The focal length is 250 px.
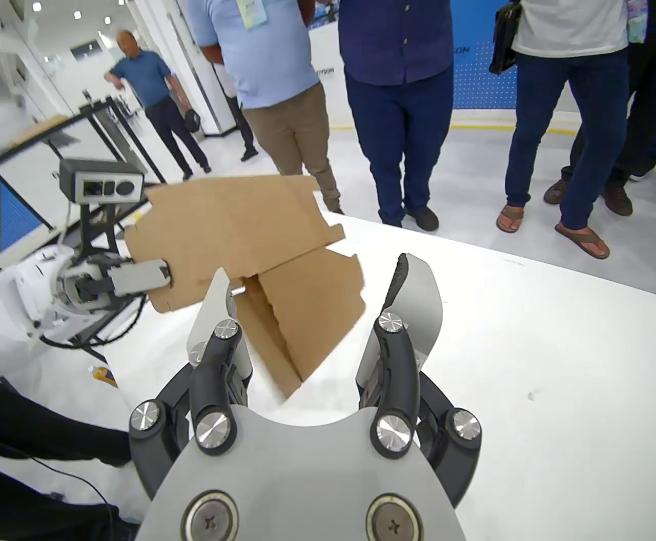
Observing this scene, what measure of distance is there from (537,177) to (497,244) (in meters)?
0.795

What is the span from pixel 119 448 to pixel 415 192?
181.7 centimetres

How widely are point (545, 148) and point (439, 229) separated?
51.10 inches

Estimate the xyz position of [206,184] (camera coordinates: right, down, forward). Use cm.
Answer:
(-7.3, -5.5, 16.7)

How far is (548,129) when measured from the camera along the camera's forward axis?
1.898 m

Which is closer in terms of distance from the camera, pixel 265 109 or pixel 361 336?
pixel 361 336

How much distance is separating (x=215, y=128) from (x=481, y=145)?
3926 millimetres

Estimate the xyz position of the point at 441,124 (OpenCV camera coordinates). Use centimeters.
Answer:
(55.5, -60.4, 101.4)

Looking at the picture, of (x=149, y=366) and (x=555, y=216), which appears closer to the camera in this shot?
(x=149, y=366)

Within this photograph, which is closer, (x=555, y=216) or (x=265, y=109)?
(x=265, y=109)

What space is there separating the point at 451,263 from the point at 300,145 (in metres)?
1.076

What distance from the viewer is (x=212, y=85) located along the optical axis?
11.930 ft

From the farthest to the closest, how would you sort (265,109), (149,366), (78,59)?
(78,59)
(265,109)
(149,366)

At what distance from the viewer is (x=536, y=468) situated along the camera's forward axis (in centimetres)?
22.7

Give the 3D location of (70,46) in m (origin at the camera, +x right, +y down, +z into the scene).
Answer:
(-3.350, -3.055, 3.048)

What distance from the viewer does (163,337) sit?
0.499 meters

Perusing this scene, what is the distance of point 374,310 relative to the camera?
414 mm

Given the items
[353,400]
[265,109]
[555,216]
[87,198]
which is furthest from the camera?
[555,216]

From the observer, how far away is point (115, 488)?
987mm

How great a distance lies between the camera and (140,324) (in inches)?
21.60

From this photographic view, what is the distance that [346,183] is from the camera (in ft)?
7.072

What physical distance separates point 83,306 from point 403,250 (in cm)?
47.5

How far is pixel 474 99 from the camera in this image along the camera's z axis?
2.176m
